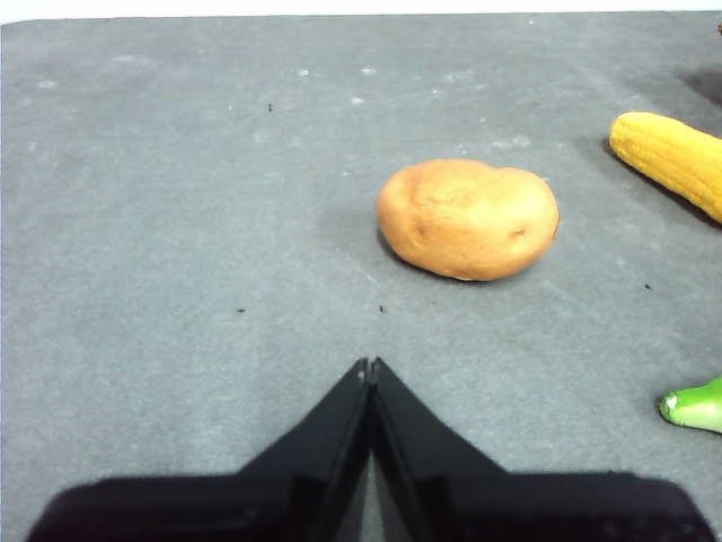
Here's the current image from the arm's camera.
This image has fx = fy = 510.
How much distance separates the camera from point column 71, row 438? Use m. ~0.209 meters
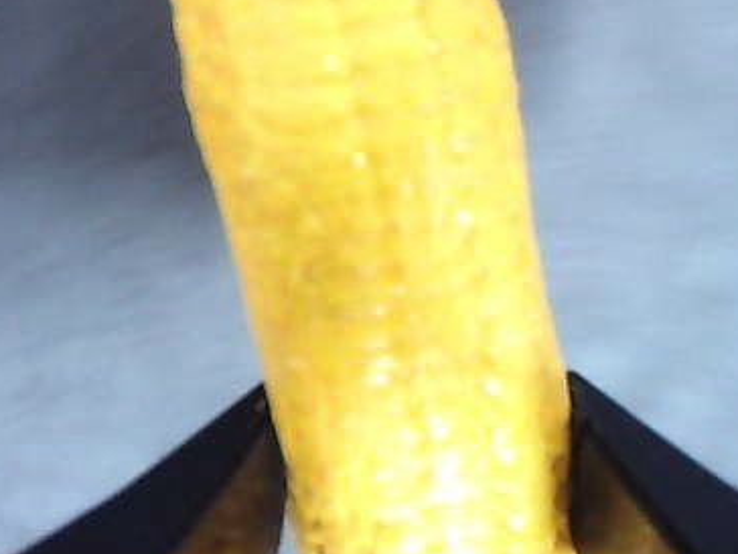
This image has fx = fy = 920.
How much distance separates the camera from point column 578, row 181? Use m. ~0.186 meters
